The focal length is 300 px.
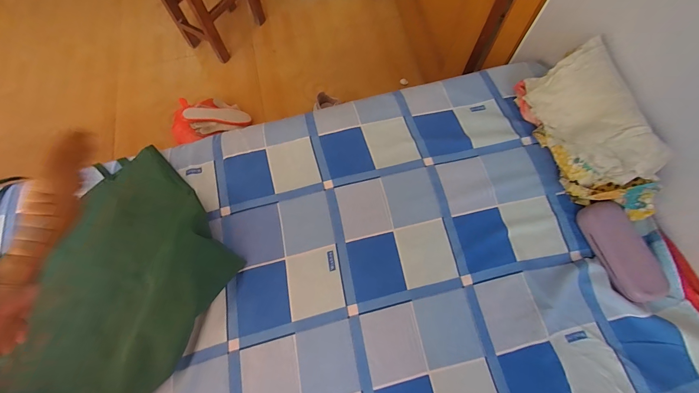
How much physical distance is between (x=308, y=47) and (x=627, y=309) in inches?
52.19

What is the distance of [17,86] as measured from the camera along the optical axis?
51.86 inches

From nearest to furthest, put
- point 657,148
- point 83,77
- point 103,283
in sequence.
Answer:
1. point 657,148
2. point 103,283
3. point 83,77

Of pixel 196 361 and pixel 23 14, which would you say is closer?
pixel 196 361

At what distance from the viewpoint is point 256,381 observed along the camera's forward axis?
0.453m

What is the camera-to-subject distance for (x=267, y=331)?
1.570ft

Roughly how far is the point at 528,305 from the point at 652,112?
51.4cm

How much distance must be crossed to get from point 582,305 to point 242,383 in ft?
1.762

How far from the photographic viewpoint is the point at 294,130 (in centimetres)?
61.0

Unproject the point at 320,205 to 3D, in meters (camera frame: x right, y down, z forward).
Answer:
(-0.053, 0.017, 0.552)

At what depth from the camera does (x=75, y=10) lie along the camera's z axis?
1.436 m

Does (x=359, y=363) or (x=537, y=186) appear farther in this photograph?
(x=537, y=186)

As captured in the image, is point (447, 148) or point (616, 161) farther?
point (447, 148)

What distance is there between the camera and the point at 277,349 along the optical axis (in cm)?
46.8

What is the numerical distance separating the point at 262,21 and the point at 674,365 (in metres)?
1.653

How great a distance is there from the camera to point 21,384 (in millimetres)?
448

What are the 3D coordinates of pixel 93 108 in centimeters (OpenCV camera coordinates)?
(-110.6, -38.1, 128.7)

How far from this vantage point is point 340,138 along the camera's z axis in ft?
1.951

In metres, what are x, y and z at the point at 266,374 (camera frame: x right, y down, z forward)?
(-0.127, 0.272, 0.457)

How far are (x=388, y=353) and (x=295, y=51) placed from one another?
1257 millimetres

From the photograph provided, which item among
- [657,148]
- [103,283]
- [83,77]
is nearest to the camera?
[657,148]

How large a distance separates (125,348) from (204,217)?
220 millimetres

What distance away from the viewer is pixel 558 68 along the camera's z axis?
0.496 m
